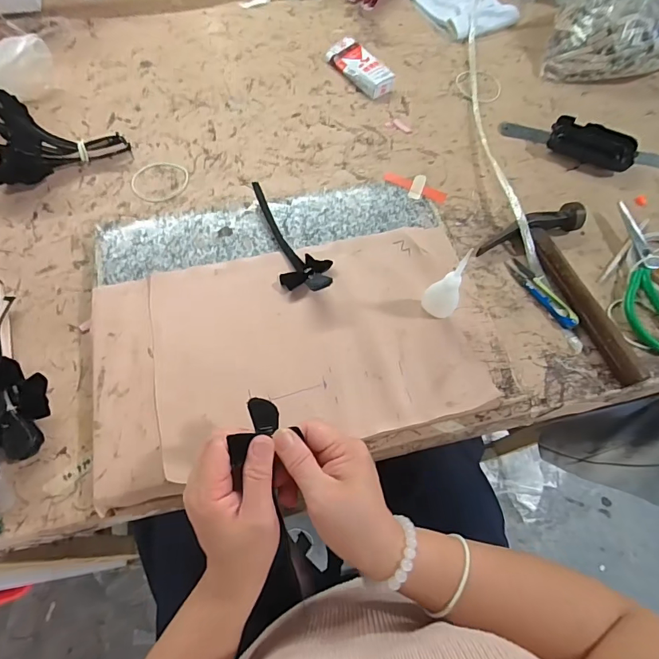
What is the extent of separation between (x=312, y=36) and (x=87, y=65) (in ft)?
1.126

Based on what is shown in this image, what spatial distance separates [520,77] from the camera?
0.643 metres

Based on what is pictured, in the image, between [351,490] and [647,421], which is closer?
[351,490]

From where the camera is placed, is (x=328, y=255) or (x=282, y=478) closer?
(x=282, y=478)

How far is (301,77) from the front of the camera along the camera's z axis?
2.030 feet

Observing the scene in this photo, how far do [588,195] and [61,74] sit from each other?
2.489 feet

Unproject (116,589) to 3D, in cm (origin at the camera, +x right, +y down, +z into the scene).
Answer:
(-50.6, 61.7, 98.0)

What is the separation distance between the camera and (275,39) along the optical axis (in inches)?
25.82

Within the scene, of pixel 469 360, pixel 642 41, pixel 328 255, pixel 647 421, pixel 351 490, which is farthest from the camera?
pixel 642 41

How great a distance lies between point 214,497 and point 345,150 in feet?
1.531

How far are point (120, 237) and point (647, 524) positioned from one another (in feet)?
4.407

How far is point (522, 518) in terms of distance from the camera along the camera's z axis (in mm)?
1070

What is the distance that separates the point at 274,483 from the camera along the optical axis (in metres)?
0.307

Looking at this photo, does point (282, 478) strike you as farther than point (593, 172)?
No

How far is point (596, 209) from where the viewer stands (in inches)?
21.52

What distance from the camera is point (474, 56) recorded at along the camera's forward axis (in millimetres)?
653

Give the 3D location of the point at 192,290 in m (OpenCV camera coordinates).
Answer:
(-0.146, -0.041, 0.439)

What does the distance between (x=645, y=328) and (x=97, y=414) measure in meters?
0.584

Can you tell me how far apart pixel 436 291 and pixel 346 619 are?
291 millimetres

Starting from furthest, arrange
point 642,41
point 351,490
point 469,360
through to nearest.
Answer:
point 642,41
point 469,360
point 351,490

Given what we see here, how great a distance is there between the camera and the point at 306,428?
0.313 meters

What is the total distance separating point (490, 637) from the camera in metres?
0.261

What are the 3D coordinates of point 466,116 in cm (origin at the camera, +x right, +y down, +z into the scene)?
(19.8, -30.9, 60.8)
